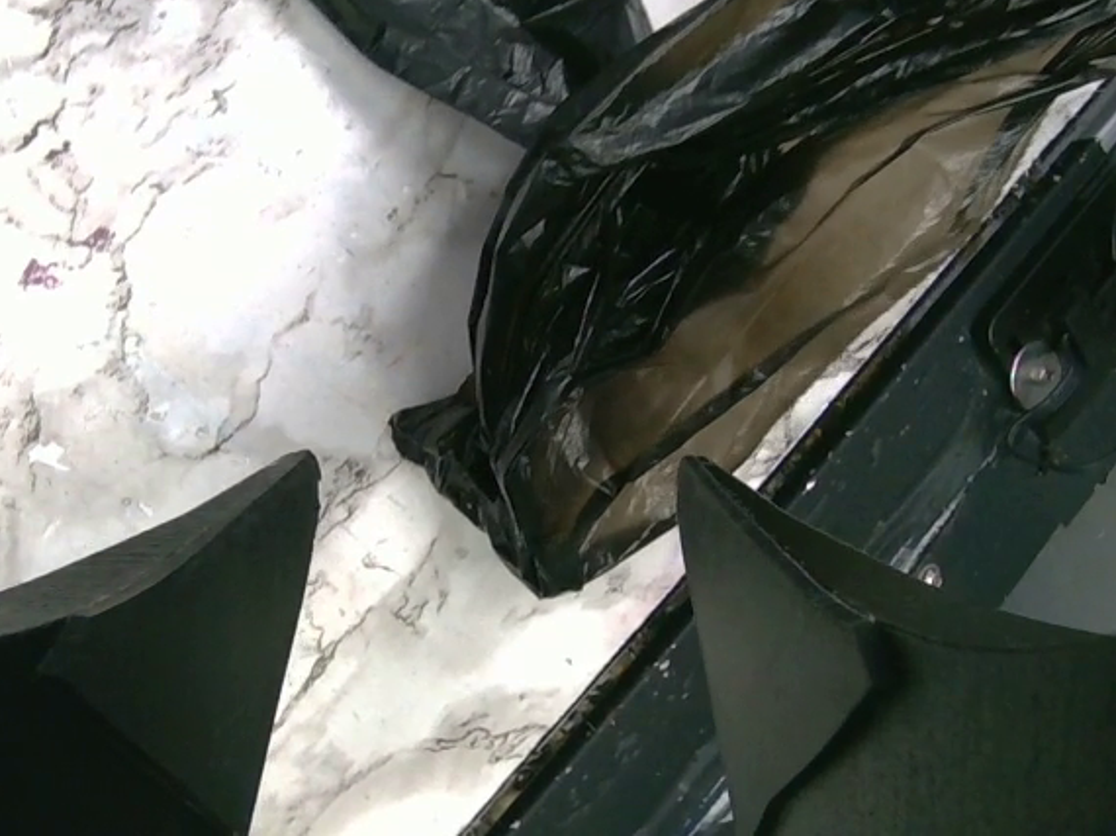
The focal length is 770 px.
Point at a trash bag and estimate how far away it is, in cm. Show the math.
Position in the image: (770, 169)
Edges: (640, 47), (893, 303)
Span in pixels = √((893 − 640)² + (303 − 47)²) = 360 px
Actual span ≈ 8.3 cm
Depth = focal length × actual span / span in pixels = 770 × 8.3 / 360 = 17.8 cm
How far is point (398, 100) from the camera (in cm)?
22.2
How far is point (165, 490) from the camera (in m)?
0.210
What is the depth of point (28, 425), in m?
0.196
